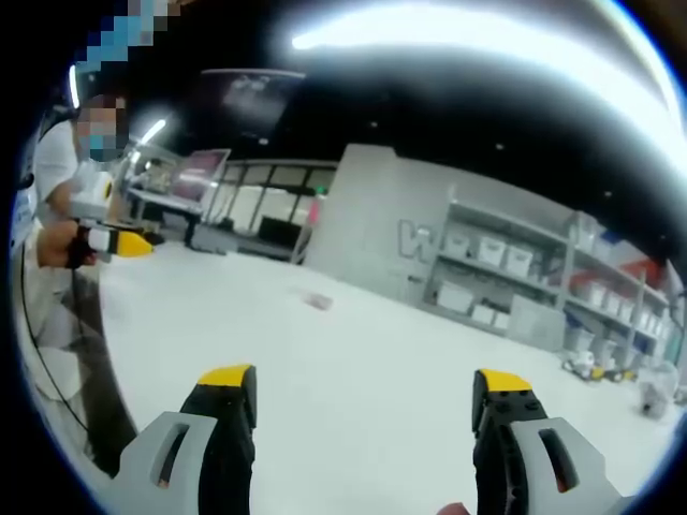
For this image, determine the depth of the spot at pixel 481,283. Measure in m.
3.144
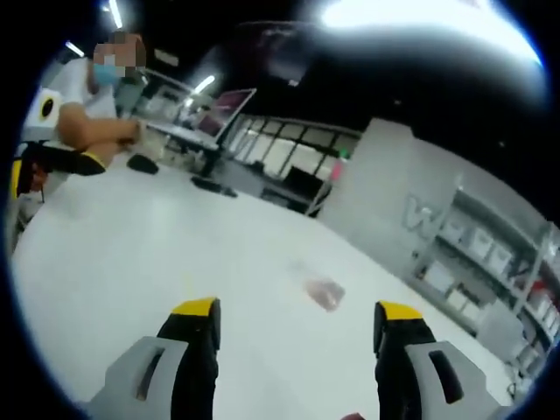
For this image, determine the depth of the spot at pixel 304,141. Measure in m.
4.666
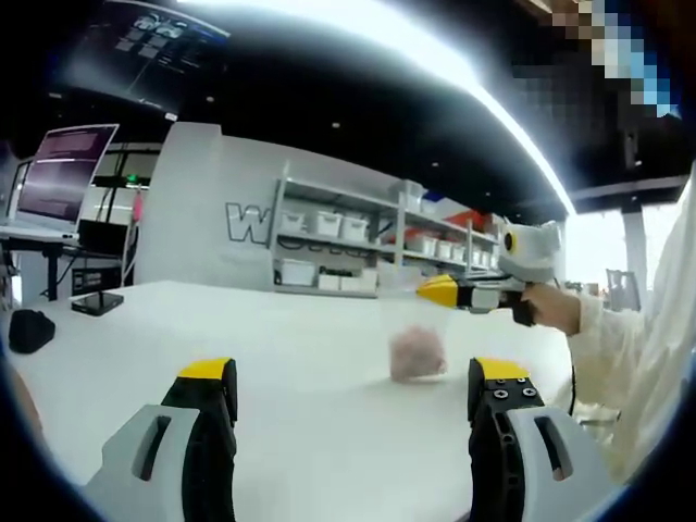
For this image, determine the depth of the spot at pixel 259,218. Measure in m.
3.341
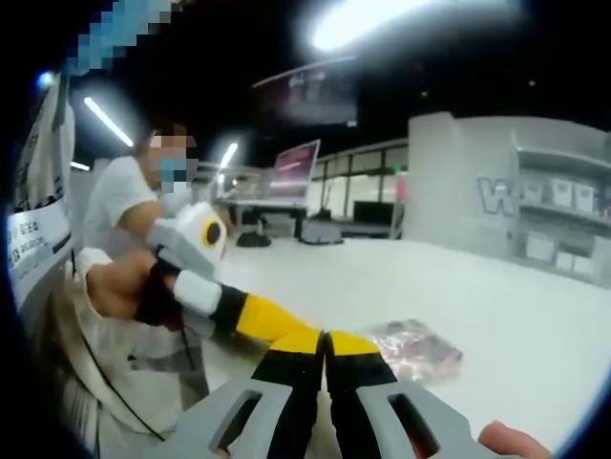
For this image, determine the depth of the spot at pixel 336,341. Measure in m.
0.093
